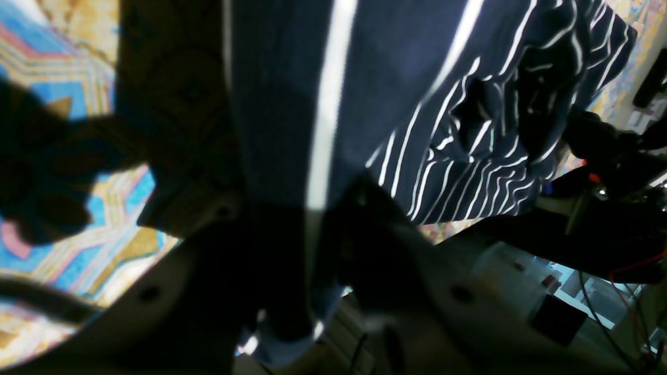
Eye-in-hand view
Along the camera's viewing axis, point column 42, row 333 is 13.5 cm out.
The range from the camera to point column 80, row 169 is 11.7 cm.
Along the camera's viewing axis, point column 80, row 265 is 13.3 cm out.
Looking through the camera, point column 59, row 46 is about 9.9 cm away.
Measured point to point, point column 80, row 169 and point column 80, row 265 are 4.1 cm apart.
